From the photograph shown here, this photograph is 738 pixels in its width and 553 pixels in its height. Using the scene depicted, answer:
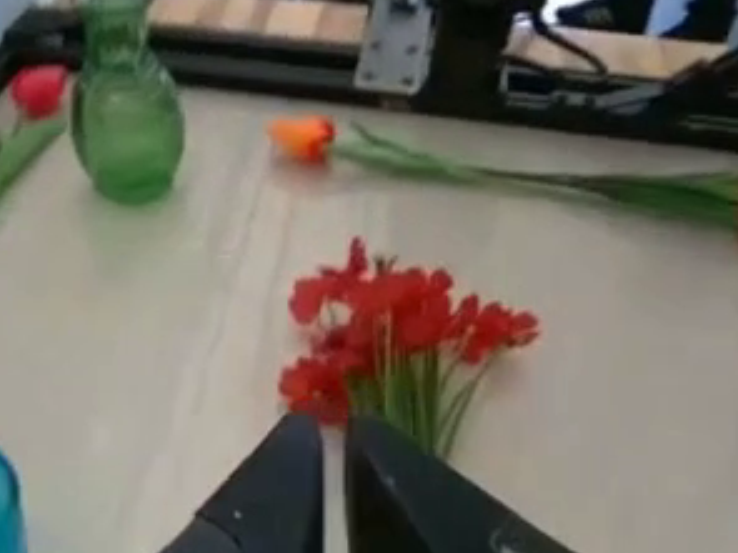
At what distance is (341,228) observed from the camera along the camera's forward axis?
1.741ft

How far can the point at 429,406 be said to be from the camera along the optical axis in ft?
1.300

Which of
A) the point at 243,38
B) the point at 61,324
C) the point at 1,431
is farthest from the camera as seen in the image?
the point at 243,38

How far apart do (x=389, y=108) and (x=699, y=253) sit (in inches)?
9.65

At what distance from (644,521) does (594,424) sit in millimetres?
57

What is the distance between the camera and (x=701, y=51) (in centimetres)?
77.3

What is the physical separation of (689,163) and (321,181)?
0.270 m

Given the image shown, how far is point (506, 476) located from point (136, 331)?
211 millimetres

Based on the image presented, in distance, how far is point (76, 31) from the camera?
0.666m

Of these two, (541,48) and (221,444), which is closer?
(221,444)

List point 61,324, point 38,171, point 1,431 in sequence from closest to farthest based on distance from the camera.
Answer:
point 1,431, point 61,324, point 38,171

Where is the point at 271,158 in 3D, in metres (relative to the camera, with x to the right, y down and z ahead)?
(-0.072, -0.084, 0.581)

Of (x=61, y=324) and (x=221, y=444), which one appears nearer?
(x=221, y=444)

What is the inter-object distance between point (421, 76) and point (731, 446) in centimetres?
35.6

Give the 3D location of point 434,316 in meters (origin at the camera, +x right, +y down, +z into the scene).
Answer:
(0.030, 0.020, 0.404)

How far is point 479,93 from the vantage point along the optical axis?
0.636 meters

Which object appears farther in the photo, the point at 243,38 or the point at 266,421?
the point at 243,38

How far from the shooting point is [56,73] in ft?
1.951

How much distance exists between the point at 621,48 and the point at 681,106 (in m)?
0.147

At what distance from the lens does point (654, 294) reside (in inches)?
20.25

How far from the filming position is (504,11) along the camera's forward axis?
60.2 cm

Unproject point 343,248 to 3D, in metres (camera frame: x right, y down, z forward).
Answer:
(-0.018, -0.017, 0.518)

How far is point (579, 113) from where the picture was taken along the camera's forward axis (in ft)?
2.103
